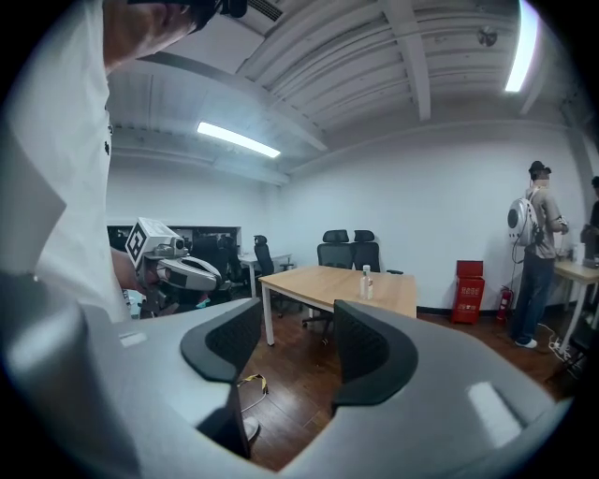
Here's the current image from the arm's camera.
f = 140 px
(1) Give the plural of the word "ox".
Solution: Oxen
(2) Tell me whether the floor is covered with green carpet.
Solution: No, it's brown wood-look flooring.
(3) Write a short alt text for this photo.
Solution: A fisheye view past two gripper jaws shows a white-walled room with a wooden table, black office chairs and people standing at the sides.
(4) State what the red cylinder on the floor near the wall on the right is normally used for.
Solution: It looks like a fire extinguisher, which is used to put out small fires.
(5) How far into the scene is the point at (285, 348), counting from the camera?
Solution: Around 1.09m.
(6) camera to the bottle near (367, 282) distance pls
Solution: I'd say 0.71m.
